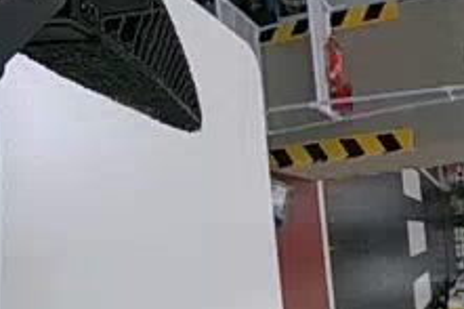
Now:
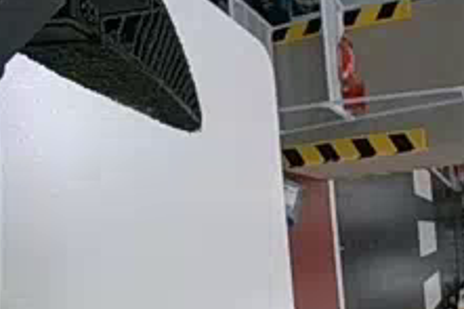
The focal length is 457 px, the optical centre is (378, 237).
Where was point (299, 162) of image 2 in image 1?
[287, 162]
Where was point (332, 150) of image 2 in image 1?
[321, 150]
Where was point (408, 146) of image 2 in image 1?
[396, 145]
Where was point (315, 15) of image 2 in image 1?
[303, 16]
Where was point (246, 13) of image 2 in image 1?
[233, 14]
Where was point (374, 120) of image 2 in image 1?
[362, 120]
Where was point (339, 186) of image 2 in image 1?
[327, 186]
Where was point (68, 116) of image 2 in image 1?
[61, 115]
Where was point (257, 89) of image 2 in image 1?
[244, 89]
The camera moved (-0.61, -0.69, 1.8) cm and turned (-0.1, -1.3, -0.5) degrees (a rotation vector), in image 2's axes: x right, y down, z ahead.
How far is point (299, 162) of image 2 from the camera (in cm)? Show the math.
In image 1: (287, 162)
Lens distortion: small
Corrected for the turn = (287, 162) rotated by (0.1, 1.3, 0.5) degrees = (298, 161)
Disparity in x = 298 - 299 = -1 px, too small to triangulate
Depth by eye: about 236.8 cm
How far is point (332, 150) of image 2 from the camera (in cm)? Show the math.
In image 1: (321, 150)
Lens distortion: small
Corrected for the turn = (321, 150) rotated by (0.1, 1.3, 0.5) degrees = (332, 149)
Disparity in y = 149 - 150 = -1 px, too small to triangulate
Depth by eye: about 229.1 cm
